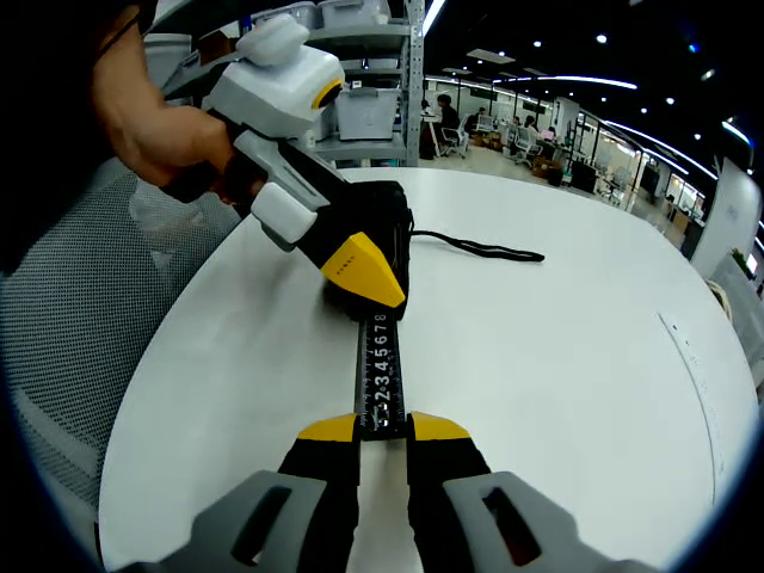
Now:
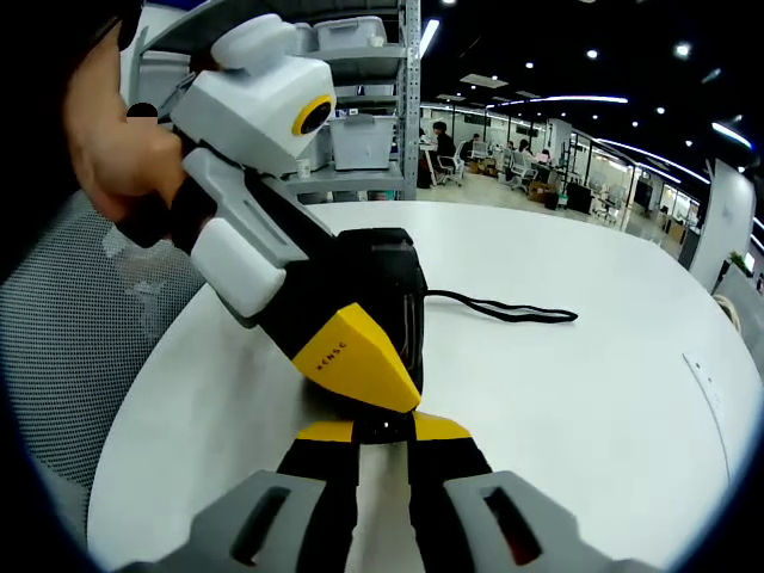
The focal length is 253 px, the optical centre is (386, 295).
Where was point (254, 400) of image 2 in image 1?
[276, 317]
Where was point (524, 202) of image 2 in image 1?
[528, 177]
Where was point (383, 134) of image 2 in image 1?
[387, 106]
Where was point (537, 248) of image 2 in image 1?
[524, 212]
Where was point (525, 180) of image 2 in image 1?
[530, 156]
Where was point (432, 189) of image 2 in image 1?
[435, 160]
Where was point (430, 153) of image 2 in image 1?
[434, 124]
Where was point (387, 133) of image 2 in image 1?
[390, 105]
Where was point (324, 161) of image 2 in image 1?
[328, 132]
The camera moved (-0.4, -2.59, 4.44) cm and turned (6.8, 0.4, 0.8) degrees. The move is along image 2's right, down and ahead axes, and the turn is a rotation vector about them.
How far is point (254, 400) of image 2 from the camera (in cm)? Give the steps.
In image 1: (276, 317)
Lens distortion: too large to triangulate
Depth ≈ 13.0 cm
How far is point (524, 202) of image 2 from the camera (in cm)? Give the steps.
In image 1: (528, 177)
Lens distortion: too large to triangulate
Depth ≈ 354.9 cm
